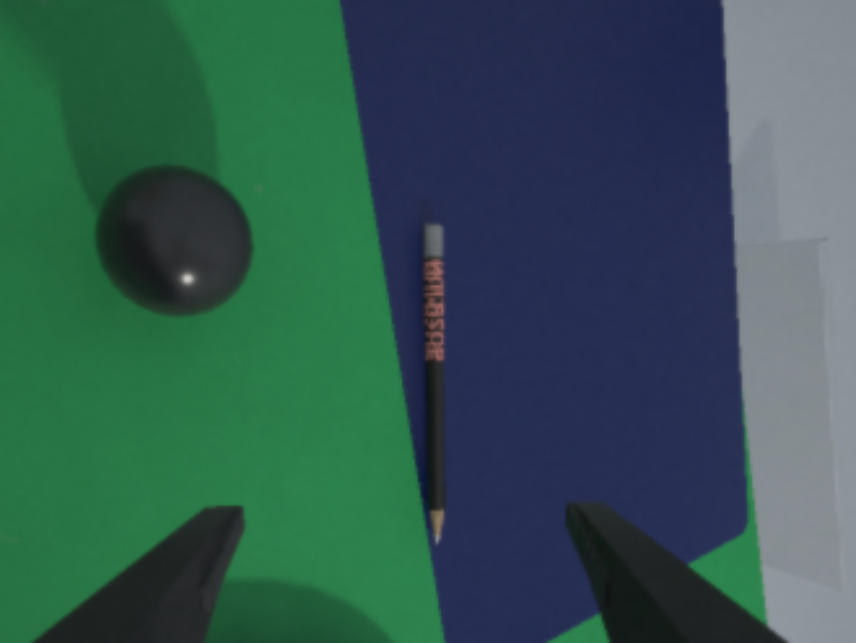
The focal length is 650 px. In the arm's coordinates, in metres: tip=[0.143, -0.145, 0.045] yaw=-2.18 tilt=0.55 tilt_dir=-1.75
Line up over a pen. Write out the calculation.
Pen: at (434, 372)
Spot straight below the gripper: (286, 450)
Error right in the image ≈ 0.058 m
Error up in the image ≈ 0.026 m
Image right, in the arm's axes = (cos(yaw), sin(yaw)) = (cos(-2.18), sin(-2.18)) = (-0.572, -0.820)
Image up, in the arm's axes = (-sin(yaw), cos(yaw)) = (0.820, -0.572)
Move = error right · image right + error up · image up = 0.058 · (-0.572, -0.820) + 0.026 · (0.820, -0.572) = (-0.012, -0.062) m
New position = tip + move = (0.143, -0.145) + (-0.012, -0.062) = (0.131, -0.207) m
Length of the move = √((-0.012)² + (-0.062)²) = 0.063 m
Lined up already (within 0.02 m)? 0.063 ≥ 0.02, so no
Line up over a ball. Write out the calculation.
Ball: at (175, 239)
Spot straight below the gripper: (286, 450)
Error right in the image ≈ -0.042 m
Error up in the image ≈ 0.068 m
Image right, in the arm's axes = (cos(yaw), sin(yaw)) = (cos(-2.18), sin(-2.18)) = (-0.572, -0.820)
Image up, in the arm's axes = (-sin(yaw), cos(yaw)) = (0.820, -0.572)
Move = error right · image right + error up · image up = -0.042 · (-0.572, -0.820) + 0.068 · (0.820, -0.572) = (0.080, -0.004) m
New position = tip + move = (0.143, -0.145) + (0.080, -0.004) = (0.223, -0.149) m
Length of the move = √(0.080² + (-0.004)²) = 0.080 m
Lined up already (within 0.02 m)? 0.080 ≥ 0.02, so no
